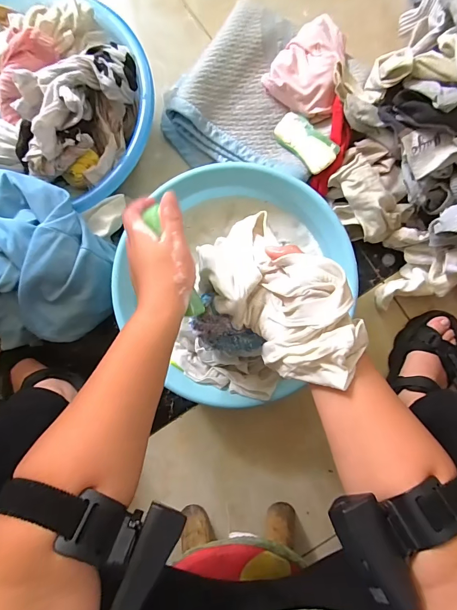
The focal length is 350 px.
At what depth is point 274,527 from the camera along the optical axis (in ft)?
1.874

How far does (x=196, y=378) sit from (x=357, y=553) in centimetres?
31.2

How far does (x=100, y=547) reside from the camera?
0.707 feet

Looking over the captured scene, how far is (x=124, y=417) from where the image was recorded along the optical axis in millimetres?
249

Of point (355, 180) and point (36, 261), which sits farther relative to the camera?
point (355, 180)

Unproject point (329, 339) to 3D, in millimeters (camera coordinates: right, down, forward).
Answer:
(85, 29, 290)

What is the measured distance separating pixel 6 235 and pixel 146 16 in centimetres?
51.7

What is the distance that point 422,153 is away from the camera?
493mm

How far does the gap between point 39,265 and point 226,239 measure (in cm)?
26.9

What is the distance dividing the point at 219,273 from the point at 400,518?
24.7 cm

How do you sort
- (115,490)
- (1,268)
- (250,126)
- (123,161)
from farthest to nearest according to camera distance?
(250,126) > (123,161) > (1,268) > (115,490)

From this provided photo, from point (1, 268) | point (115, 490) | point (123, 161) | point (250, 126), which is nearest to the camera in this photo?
point (115, 490)

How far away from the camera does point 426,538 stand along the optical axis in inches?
9.55

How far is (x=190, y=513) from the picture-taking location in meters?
0.591

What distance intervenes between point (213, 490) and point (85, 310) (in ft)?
1.244

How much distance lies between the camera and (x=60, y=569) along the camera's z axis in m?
0.200

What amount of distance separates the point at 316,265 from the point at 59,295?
372 millimetres

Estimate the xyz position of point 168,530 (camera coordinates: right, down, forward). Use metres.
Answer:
(-0.043, 0.162, 0.247)

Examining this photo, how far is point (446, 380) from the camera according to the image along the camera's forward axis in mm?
552

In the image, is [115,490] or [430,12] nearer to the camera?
[115,490]

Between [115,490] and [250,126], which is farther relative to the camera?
[250,126]

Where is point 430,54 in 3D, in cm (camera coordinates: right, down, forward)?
(27.8, -34.4, 47.4)

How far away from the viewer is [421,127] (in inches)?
19.41
